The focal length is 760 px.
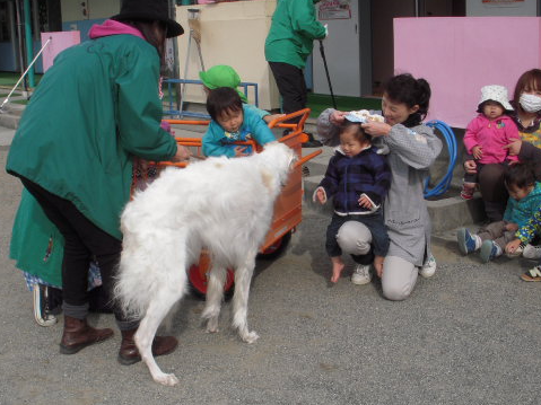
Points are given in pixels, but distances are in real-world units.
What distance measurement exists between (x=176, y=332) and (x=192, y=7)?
7.73 m

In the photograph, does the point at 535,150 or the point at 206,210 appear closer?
the point at 206,210

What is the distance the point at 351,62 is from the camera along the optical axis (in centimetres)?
1224

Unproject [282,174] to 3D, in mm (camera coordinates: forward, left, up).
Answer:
(4348, -71, 162)

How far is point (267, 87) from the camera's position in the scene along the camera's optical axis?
34.4 feet

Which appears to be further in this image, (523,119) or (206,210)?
(523,119)

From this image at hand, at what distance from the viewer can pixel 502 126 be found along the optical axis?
5823 mm

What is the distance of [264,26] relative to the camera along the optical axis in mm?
10393

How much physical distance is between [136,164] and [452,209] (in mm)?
2966

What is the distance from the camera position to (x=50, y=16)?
22.6 meters

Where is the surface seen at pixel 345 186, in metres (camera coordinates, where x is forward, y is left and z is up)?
(4.93, -0.48, 0.10)

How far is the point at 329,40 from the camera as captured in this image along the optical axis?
1258 cm

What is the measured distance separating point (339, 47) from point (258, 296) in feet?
26.8

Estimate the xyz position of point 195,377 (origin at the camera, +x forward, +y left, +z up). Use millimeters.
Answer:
(3927, 386, -906)

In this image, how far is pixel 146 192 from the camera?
3.83 meters

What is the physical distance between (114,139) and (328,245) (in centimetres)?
176

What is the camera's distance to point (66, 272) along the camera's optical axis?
13.5 ft

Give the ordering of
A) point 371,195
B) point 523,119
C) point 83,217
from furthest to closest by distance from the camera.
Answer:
point 523,119, point 371,195, point 83,217

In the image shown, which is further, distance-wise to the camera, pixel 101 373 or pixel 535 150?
pixel 535 150

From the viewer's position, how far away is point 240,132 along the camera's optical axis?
15.9 ft

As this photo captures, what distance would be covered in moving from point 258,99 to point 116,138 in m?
6.74

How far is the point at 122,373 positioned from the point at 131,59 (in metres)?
1.63

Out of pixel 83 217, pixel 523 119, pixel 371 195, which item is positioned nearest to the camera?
pixel 83 217
